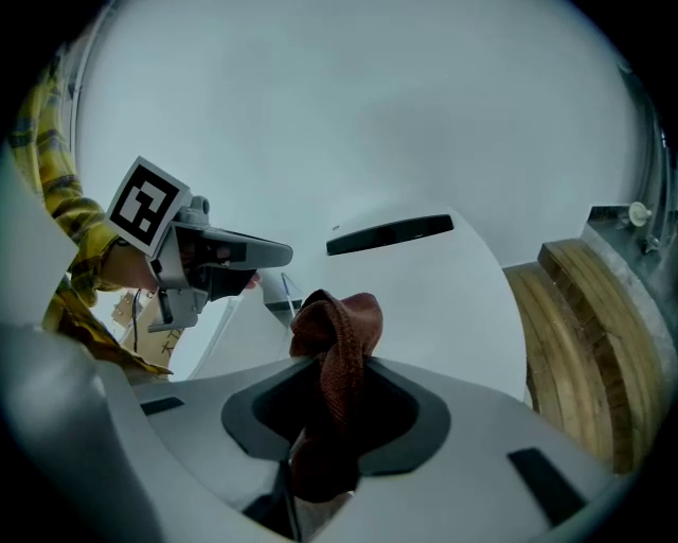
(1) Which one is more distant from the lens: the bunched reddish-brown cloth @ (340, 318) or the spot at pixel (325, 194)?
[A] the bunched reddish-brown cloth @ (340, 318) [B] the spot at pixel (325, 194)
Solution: [B]
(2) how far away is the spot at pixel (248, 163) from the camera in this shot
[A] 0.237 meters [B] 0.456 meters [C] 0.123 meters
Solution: [B]
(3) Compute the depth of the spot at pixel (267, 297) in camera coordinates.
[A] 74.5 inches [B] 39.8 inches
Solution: [B]
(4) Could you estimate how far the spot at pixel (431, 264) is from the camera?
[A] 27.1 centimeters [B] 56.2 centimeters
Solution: [A]
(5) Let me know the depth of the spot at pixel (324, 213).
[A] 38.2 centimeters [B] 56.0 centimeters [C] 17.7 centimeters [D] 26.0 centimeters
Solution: [B]
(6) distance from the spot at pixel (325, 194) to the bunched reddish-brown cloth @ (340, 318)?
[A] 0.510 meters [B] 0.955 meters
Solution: [A]
